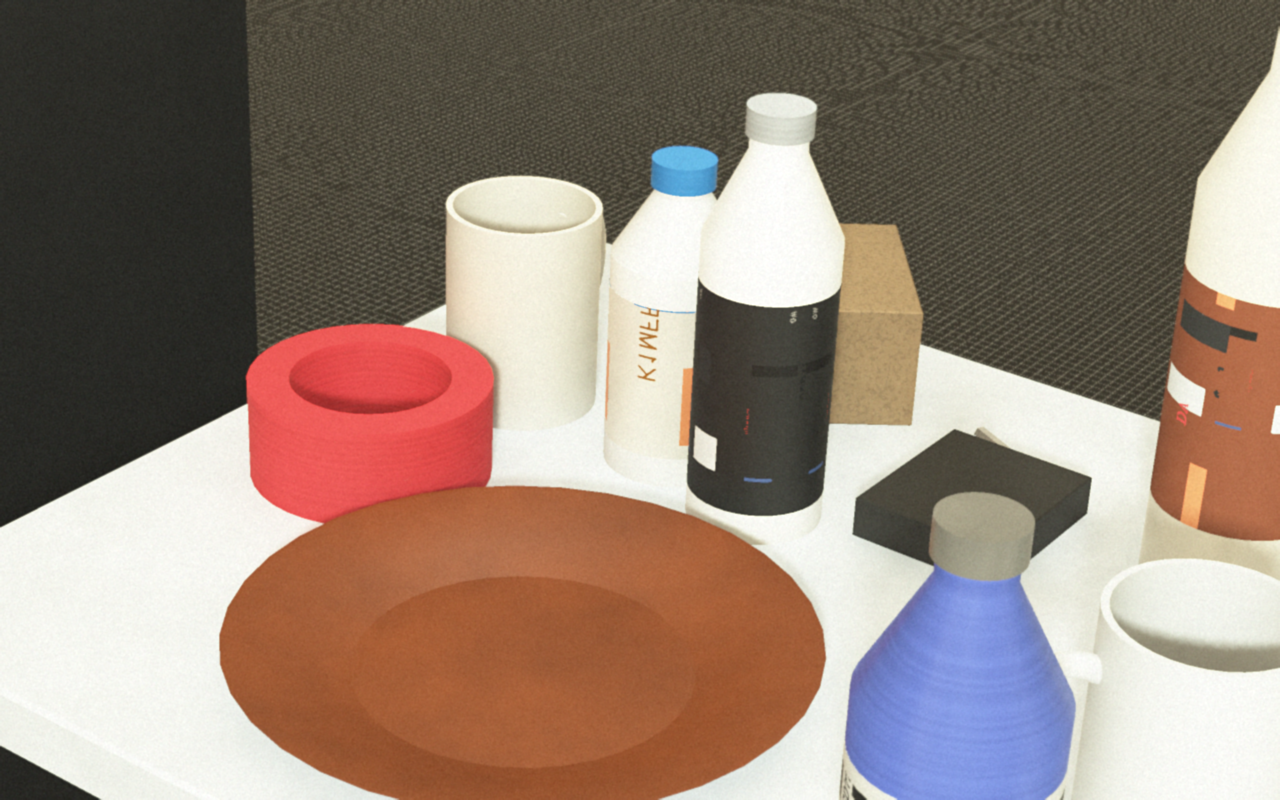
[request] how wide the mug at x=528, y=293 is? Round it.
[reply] 7 cm.
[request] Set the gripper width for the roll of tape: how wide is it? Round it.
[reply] 11 cm.
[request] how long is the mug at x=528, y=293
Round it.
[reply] 13 cm.
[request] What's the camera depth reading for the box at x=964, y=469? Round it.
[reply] 113 cm.
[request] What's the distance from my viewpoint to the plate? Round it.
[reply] 101 cm.
